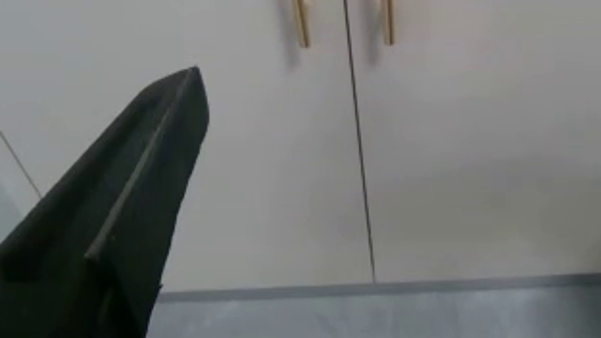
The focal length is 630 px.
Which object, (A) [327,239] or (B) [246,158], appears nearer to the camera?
(B) [246,158]

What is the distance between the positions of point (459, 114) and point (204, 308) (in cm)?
57.8

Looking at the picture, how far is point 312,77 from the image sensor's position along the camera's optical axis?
0.659m

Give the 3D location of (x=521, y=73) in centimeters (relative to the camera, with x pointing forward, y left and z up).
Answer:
(63.4, -23.6, 10.1)

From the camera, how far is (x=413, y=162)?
2.446 ft

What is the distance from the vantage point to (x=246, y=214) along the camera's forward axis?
83.4cm

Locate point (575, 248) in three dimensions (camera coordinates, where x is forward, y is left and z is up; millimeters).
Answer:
(861, -396, -117)

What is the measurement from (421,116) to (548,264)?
366mm

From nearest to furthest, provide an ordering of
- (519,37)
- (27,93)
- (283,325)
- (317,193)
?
1. (519,37)
2. (27,93)
3. (317,193)
4. (283,325)

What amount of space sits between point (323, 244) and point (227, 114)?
0.264 metres

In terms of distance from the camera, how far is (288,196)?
2.641ft

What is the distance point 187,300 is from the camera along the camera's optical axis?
1.076 metres

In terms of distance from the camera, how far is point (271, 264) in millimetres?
912

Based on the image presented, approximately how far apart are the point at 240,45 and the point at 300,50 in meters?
0.059

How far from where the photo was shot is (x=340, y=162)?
29.61 inches

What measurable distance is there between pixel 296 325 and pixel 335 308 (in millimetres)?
65

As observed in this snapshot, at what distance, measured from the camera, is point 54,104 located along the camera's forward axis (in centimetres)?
71.0

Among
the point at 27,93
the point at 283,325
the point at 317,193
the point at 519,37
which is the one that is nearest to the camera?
the point at 519,37

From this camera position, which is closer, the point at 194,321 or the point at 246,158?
the point at 246,158

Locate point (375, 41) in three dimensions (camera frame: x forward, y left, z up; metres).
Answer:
(0.617, -0.077, 0.128)

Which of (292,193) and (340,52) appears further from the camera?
(292,193)

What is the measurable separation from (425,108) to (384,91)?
0.052 metres

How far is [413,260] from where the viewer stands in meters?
0.895
